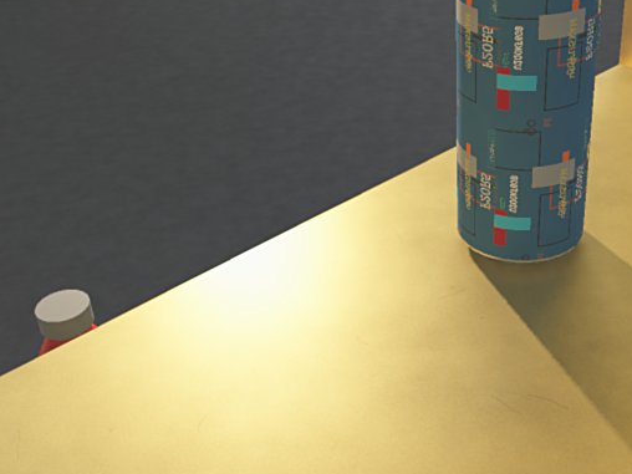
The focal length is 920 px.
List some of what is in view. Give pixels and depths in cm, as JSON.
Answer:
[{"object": "can", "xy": [525, 76], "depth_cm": 32.3}]

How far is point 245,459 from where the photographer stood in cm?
29.6

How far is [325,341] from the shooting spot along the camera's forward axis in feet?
1.122

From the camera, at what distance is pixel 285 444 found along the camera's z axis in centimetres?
30.0

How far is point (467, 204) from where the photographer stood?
1.212 feet

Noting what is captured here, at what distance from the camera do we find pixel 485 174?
35.2 cm

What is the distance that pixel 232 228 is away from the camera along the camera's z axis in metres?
2.743

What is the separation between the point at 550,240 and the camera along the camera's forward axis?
0.362 m
